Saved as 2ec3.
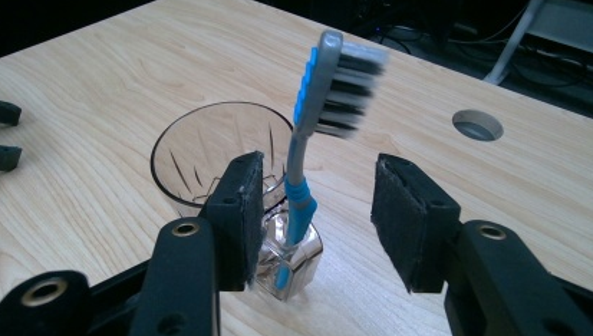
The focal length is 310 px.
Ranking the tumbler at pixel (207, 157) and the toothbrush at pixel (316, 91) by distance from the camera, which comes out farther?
tumbler
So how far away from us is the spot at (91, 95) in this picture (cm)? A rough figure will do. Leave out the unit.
37
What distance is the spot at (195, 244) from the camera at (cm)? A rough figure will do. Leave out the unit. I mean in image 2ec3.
6
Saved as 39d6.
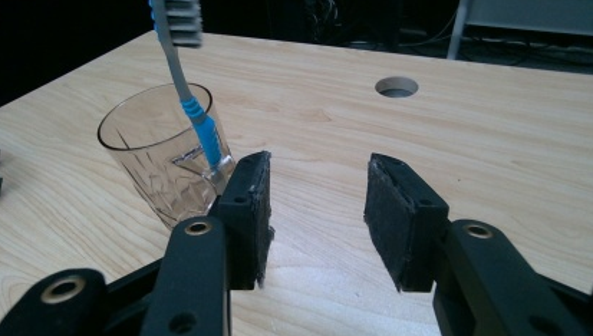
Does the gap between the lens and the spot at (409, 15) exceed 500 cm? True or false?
False
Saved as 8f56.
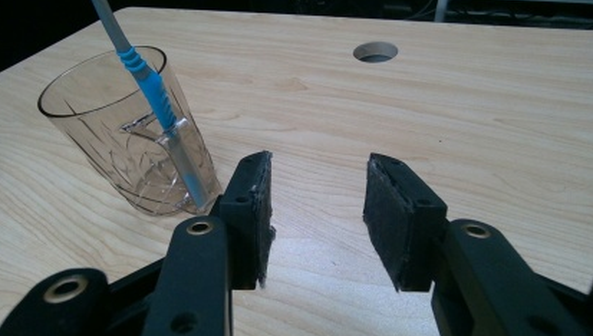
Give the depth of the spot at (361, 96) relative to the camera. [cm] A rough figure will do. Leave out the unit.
30
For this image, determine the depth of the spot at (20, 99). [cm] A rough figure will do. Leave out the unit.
41
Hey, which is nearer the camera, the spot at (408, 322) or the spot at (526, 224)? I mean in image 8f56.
spot at (408, 322)
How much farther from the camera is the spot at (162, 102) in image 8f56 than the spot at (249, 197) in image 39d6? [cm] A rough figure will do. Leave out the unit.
8
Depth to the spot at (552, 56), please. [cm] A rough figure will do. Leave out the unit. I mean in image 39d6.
160
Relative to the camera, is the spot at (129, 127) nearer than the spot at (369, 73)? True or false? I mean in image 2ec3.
False
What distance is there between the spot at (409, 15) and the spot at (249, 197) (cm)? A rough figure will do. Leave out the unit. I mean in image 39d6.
226
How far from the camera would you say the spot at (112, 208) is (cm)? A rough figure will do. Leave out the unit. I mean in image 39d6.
29
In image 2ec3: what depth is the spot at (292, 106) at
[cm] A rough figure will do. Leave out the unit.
35
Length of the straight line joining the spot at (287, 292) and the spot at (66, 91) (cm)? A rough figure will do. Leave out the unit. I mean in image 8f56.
19
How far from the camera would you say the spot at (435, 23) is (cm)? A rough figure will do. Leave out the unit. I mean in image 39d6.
182
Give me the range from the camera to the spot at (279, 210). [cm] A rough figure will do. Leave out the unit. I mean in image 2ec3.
16
